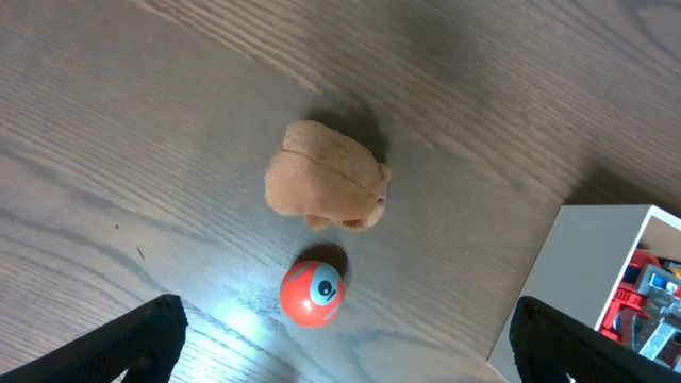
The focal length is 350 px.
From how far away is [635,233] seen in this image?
0.837 feet

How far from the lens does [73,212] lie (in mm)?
335

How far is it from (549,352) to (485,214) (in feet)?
0.986

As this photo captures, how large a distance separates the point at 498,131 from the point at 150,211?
1.199 feet

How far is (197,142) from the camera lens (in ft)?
1.132

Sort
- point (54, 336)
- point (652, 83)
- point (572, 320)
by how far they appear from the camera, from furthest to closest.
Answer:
point (652, 83)
point (54, 336)
point (572, 320)

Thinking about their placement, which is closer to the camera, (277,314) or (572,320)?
(572,320)

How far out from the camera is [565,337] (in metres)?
0.073

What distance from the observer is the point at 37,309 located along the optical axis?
12.98 inches

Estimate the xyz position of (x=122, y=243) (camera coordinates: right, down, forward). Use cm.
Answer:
(-21.6, 5.0, 33.7)

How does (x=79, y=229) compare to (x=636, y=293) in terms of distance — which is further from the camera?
(x=79, y=229)

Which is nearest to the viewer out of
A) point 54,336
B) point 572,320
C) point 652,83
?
point 572,320

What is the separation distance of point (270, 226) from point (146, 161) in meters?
0.139

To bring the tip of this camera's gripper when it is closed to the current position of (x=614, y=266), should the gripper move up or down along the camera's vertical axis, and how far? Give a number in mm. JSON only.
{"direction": "down", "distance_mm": 22}

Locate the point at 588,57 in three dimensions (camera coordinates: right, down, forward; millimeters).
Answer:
(270, -147, 374)

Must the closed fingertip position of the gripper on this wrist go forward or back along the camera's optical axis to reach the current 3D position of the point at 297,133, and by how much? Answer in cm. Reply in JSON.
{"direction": "forward", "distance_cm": 18.4}

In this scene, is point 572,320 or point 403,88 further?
point 403,88

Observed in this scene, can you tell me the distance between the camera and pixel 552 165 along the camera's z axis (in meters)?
0.367

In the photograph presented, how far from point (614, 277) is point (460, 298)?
138 millimetres

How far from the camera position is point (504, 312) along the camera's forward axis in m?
0.358

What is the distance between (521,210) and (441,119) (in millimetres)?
128

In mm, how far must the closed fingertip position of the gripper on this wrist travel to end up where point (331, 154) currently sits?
181

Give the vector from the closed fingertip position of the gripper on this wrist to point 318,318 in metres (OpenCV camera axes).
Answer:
(-0.020, 0.074, 0.200)

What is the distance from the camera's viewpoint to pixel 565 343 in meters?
0.073

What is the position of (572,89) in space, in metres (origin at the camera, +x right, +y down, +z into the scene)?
(0.250, -0.111, 0.372)

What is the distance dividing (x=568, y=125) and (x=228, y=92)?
0.362 meters

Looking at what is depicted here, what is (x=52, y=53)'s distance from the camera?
1.115 feet
